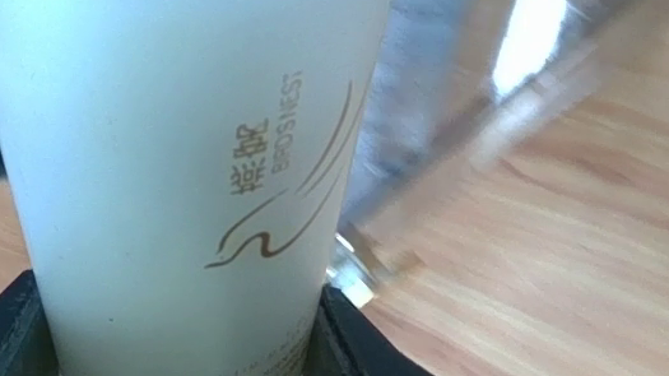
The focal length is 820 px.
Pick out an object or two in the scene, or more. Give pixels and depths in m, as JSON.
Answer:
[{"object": "frosted bottle", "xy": [173, 111], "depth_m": 0.072}]

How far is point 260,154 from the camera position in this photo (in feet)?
0.26

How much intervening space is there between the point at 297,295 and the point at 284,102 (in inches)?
1.49

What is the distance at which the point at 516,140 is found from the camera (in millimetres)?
336

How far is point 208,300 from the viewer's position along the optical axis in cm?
9.5

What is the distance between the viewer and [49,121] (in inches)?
2.92

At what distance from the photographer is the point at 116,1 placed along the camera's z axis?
6.3 centimetres

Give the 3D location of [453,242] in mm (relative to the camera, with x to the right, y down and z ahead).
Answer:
(47, 23, 357)

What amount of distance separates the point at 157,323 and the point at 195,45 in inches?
1.70

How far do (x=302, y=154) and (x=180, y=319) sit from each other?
0.03m

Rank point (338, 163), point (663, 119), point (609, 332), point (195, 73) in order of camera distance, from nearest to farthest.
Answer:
point (195, 73)
point (338, 163)
point (663, 119)
point (609, 332)

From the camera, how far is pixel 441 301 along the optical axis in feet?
1.19

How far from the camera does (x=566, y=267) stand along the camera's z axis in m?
0.33

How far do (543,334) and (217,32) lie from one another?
0.30m

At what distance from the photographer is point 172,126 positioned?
7.3 centimetres

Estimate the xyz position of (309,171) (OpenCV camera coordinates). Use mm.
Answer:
(-3, -2, 86)

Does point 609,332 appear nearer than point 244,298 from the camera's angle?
No

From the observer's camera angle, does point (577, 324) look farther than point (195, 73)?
Yes
